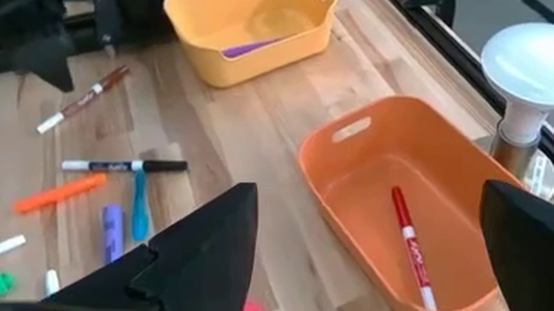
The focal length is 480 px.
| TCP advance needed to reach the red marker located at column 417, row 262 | 26 centimetres |
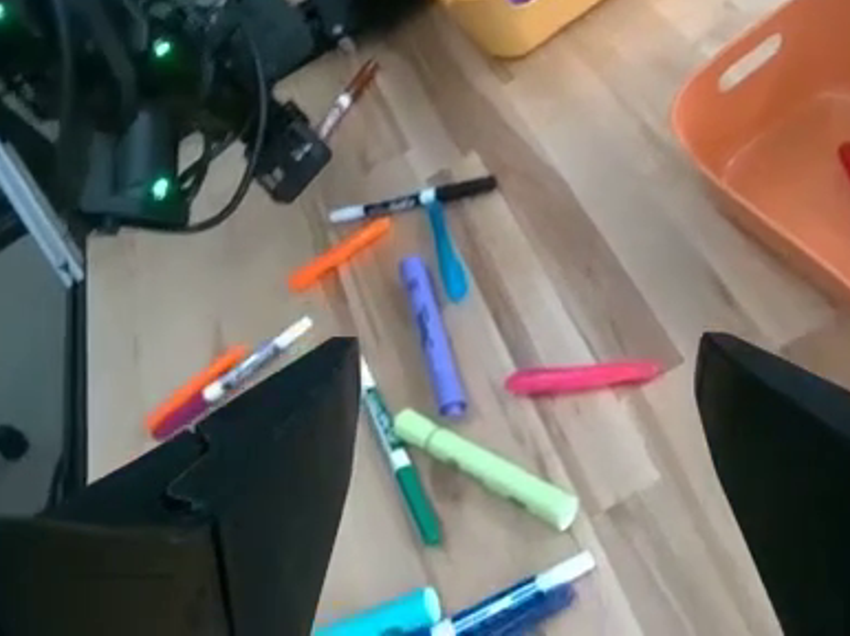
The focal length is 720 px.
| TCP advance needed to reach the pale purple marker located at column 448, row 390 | 27 centimetres |
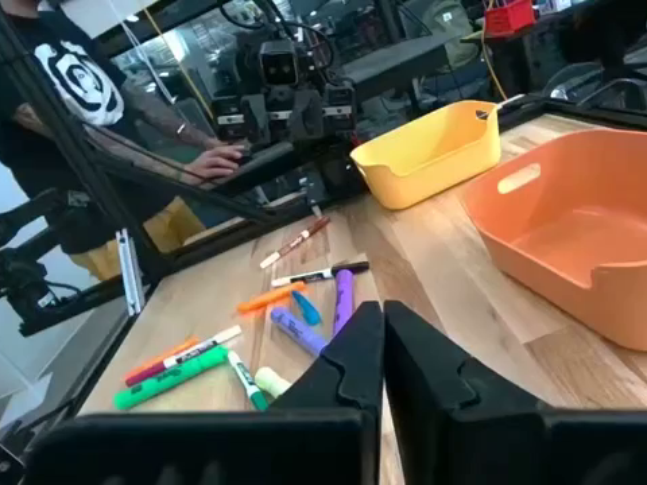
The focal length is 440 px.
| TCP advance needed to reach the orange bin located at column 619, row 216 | 27 centimetres |
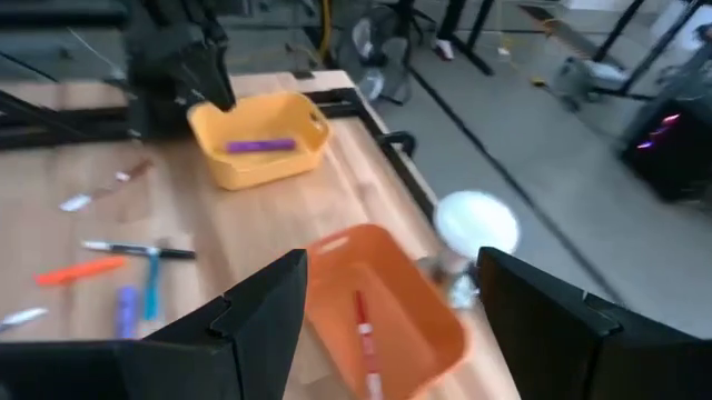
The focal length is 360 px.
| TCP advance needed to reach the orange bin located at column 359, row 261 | 36 centimetres |
